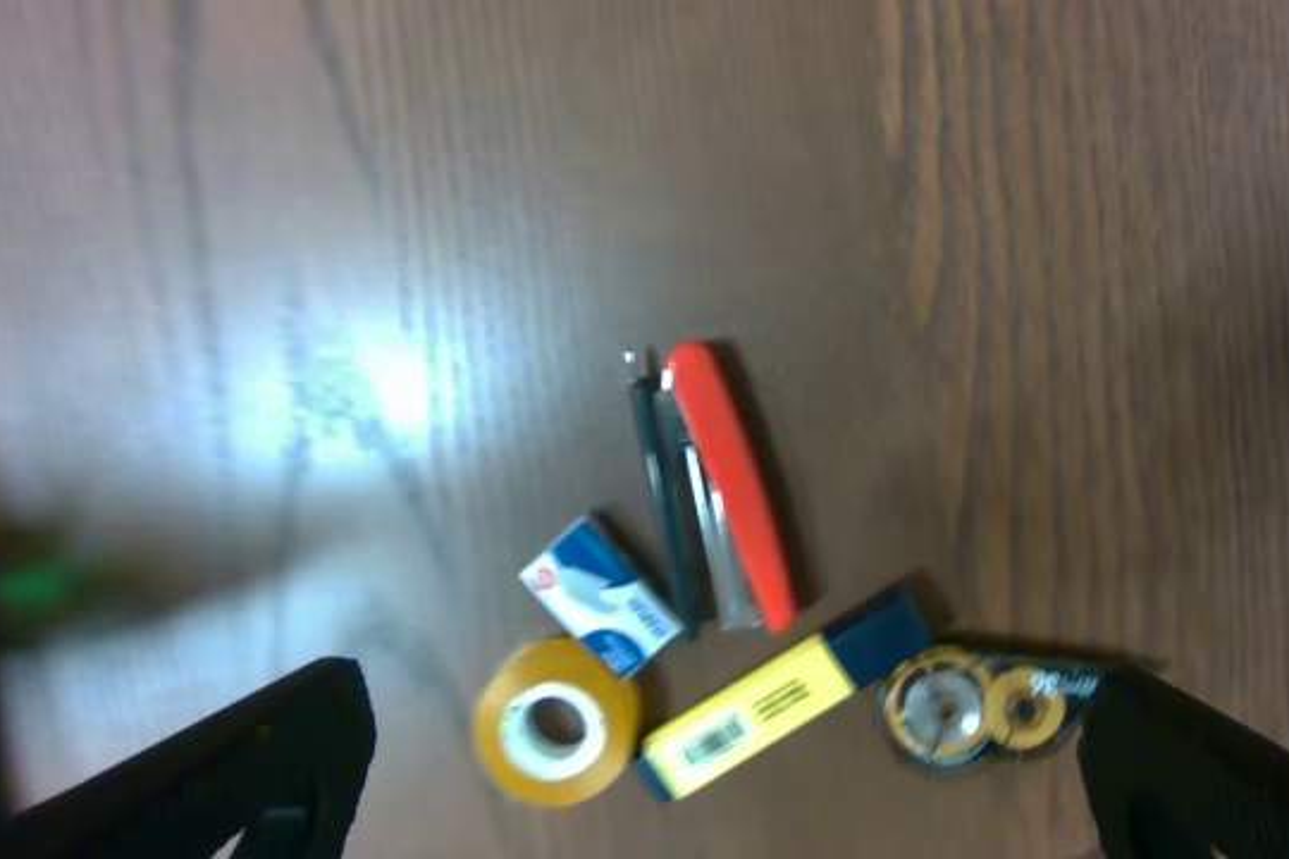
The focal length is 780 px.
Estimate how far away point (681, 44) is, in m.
0.27
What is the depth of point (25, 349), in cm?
28.4
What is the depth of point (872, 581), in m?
0.28
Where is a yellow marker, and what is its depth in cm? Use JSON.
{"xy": [848, 654], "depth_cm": 26.9}
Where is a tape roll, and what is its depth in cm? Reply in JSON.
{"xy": [552, 771], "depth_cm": 27.3}
